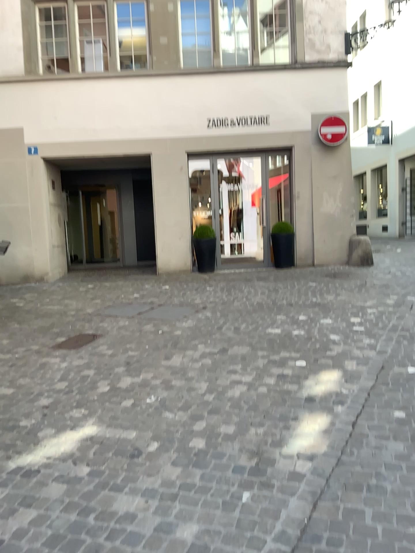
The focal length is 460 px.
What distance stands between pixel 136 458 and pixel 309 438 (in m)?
0.98

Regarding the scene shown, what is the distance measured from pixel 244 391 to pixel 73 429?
3.93 feet

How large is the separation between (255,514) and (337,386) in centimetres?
149

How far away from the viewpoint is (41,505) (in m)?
2.20

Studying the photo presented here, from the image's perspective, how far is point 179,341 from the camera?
15.1 ft

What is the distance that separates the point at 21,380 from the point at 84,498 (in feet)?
6.14

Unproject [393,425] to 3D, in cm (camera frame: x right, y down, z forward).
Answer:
(108, 88, 270)

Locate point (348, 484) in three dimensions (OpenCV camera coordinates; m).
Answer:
(0.67, 1.00, 2.21)

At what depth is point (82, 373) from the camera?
387 centimetres

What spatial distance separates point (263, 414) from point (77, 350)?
88.6 inches

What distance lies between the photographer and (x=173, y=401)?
3234 mm

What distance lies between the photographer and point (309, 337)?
14.8 ft

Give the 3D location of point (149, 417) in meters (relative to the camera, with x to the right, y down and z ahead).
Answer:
(-0.39, 0.93, 3.03)

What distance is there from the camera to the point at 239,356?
4078mm

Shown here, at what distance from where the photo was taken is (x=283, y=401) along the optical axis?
3.13 meters

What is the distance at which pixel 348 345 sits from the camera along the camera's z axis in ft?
13.6

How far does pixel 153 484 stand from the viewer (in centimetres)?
231
